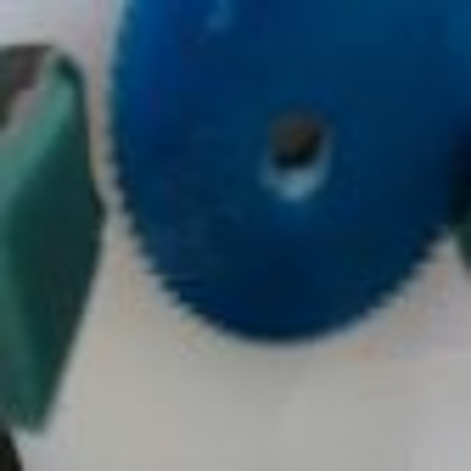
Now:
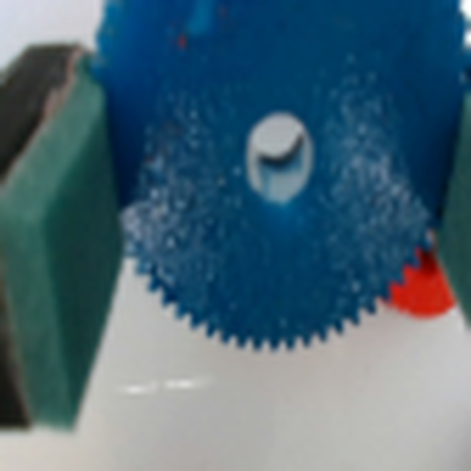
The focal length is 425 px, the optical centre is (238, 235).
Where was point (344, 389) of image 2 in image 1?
out of view
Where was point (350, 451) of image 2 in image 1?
out of view
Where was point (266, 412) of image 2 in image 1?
out of view
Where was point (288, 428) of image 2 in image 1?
out of view
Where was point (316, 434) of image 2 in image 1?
out of view
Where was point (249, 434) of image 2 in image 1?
out of view
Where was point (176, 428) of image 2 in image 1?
out of view
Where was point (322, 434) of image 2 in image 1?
out of view
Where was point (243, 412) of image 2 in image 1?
out of view
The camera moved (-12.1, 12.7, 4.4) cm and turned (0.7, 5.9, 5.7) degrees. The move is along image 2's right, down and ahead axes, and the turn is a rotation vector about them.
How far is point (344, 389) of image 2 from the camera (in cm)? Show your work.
Match in image 1: out of view, so can't triangulate
Depth ≈ 37.3 cm
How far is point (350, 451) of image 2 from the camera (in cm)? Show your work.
Match in image 1: out of view, so can't triangulate
Depth ≈ 39.7 cm
